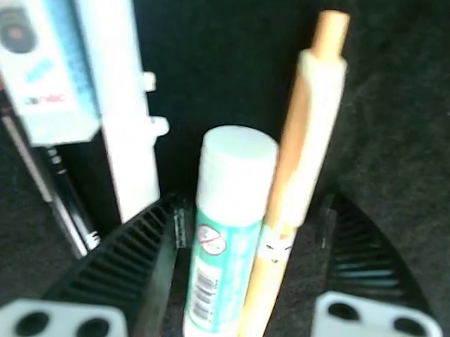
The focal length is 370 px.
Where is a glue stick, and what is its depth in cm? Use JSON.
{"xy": [231, 173], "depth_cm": 11.6}
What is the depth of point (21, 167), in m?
0.140
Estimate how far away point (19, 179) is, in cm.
14.3
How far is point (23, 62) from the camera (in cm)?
10.2
